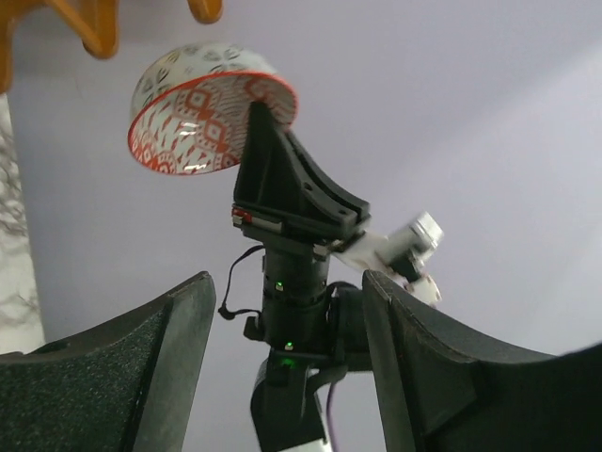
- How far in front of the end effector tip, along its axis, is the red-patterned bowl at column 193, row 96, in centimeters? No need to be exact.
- 16 centimeters
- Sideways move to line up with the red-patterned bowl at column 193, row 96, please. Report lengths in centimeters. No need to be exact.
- 7 centimeters left
